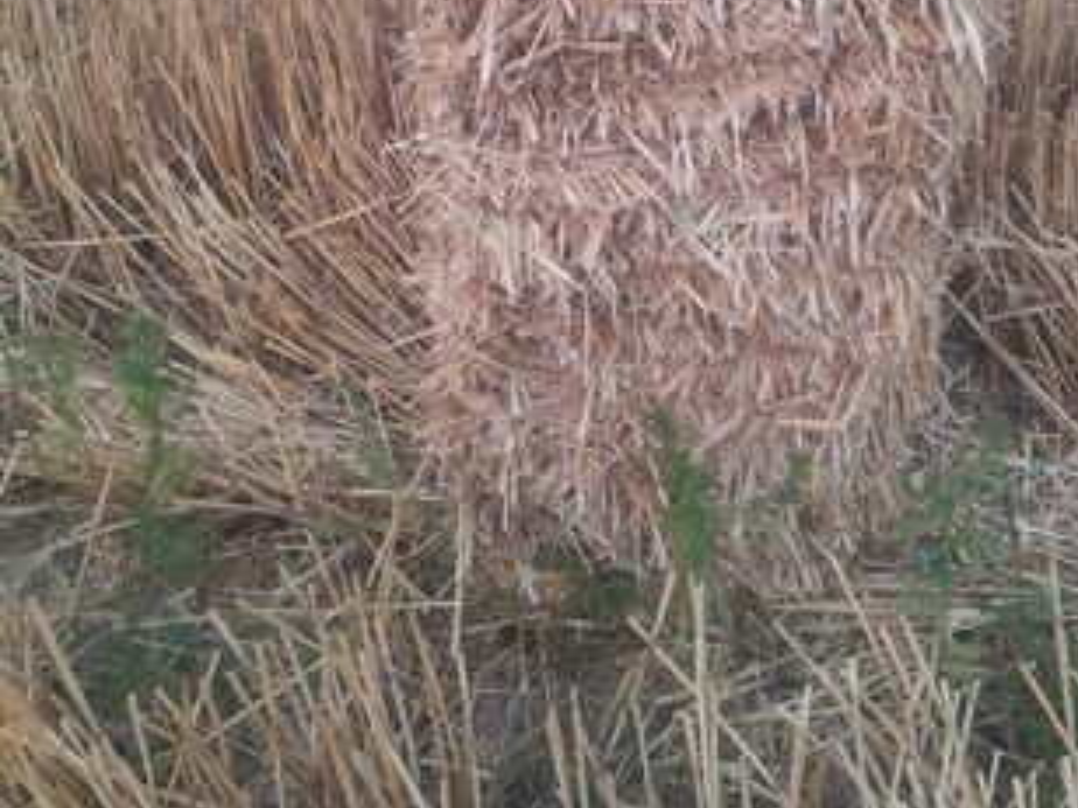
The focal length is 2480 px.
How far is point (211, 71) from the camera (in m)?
2.016
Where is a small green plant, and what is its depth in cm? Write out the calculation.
Location: (152, 536)
Edge pixels: (148, 687), (155, 320)
Size in the image = sqrt((155 - 148)**2 + (687 - 320)**2) = 367 px
True size ~ 24.0 cm
Depth = focal length * true size / size in the image = 2480 * 24.0 / 367 = 162.2 cm
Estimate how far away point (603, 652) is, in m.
1.664
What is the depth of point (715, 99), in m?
1.578
